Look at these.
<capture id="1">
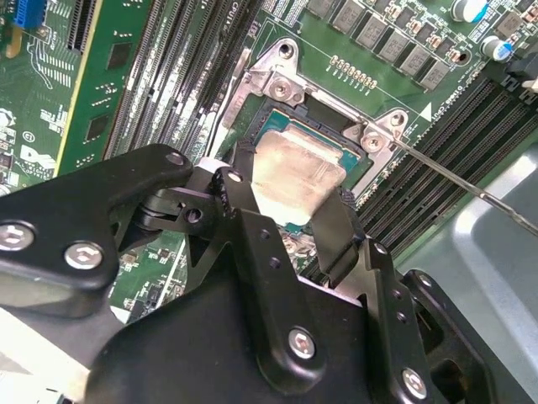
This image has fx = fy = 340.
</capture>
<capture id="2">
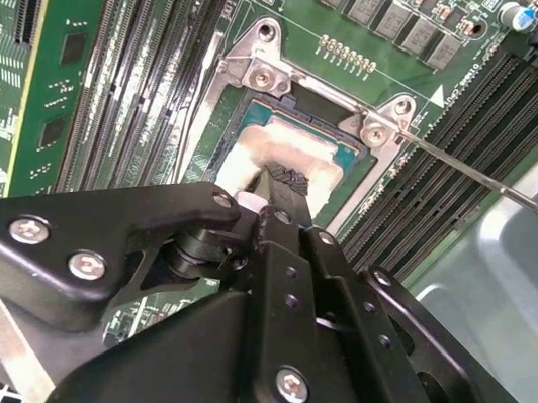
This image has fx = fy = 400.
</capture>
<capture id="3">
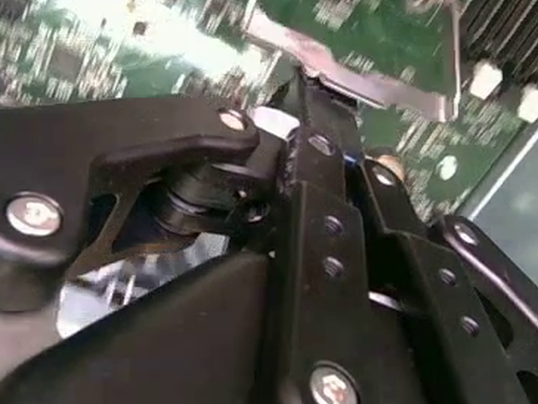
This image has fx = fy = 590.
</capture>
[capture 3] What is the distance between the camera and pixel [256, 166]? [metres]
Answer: Close to 0.116 meters.
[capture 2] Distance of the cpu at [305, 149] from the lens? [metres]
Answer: It's about 0.149 meters away.
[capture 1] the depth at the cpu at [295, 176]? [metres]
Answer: It's roughly 0.148 meters from the lens.
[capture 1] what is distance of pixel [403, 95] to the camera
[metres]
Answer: Approximately 0.138 meters.
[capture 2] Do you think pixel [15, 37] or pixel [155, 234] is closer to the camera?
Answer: Pretty sure it's pixel [155, 234].
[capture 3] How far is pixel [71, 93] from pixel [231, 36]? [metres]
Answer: 0.062 meters or so.
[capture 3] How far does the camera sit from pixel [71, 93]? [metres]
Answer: The depth is 0.209 meters.
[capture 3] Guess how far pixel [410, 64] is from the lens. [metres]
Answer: It's about 0.205 meters away.
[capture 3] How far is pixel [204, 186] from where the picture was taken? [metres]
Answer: 0.111 meters or so.
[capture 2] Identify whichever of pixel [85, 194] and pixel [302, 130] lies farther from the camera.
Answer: Pixel [302, 130] lies farther out.
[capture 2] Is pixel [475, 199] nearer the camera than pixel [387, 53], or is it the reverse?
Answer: Pixel [387, 53], it seems.
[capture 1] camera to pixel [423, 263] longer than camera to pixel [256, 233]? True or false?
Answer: True
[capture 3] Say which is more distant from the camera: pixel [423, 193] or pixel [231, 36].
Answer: Looks like pixel [423, 193].
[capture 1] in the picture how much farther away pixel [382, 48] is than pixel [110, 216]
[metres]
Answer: Just about 0.046 meters.
